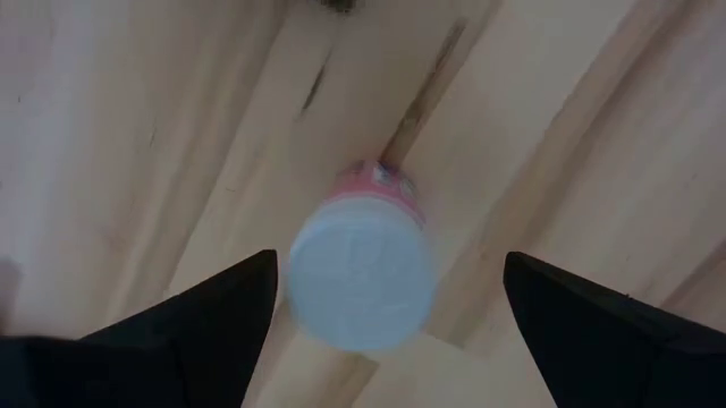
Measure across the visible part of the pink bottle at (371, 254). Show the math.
Actual size ≈ 3.5 cm
Opposite edges: (287, 271), (428, 244)
Size in the image = √((428 − 287)² + (271 − 244)²) = 144 px
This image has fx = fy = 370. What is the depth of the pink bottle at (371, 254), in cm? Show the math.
Distance from the camera = focal length × actual size / size in the image = 370 × 3.5 / 144 = 9.0 cm
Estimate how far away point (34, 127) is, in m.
0.165
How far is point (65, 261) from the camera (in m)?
0.186
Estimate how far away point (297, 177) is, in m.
0.162
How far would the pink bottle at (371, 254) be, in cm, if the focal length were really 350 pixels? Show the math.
Distance from the camera = focal length × actual size / size in the image = 350 × 3.5 / 144 = 8.5 cm
